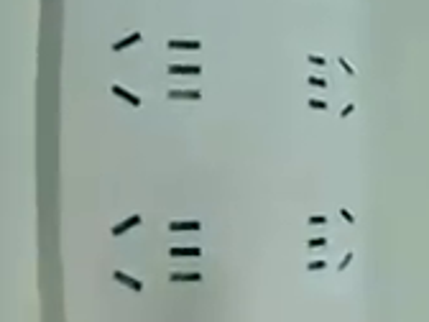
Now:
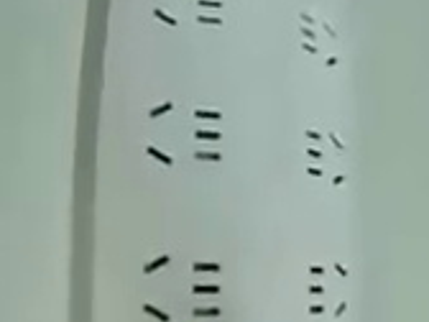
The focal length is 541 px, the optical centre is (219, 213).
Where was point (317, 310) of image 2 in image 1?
[318, 265]
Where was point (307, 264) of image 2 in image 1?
[306, 214]
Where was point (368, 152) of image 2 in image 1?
[383, 75]
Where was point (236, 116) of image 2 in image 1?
[218, 44]
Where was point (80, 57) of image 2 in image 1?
out of view
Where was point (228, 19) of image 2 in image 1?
out of view
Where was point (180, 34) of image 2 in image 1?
out of view
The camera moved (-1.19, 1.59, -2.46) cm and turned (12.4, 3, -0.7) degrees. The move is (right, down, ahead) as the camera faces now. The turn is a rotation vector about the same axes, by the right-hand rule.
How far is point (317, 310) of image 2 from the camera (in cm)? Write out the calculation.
Match in image 1: (318, 265)
Lens distortion: small
Corrected for the turn = (318, 265) rotated by (-12.4, -3, 0.7) degrees = (291, 388)
Disparity in y = 388 - 310 = 78 px
Pixels from centre = 388 - 213 = 175 px
Depth = (focal length · move down - pixels from centre · move ahead) / disparity = (541 · 1.59 - 175 · (-2.46)) / 78 = (860.19 - (-430.5)) / 78 = 1290.69 / 78 = 16.5 cm
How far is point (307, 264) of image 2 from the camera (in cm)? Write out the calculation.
Match in image 1: (306, 214)
Lens distortion: small
Corrected for the turn = (306, 214) rotated by (-12.4, -3, 0.7) degrees = (278, 334)
Disparity in y = 334 - 264 = 70 px
Pixels from centre = 334 - 213 = 121 px
Depth = (focal length · move down - pixels from centre · move ahead) / disparity = (541 · 1.59 - 121 · (-2.46)) / 70 = (860.19 - (-297.66)) / 70 = 1157.85 / 70 = 16.5 cm
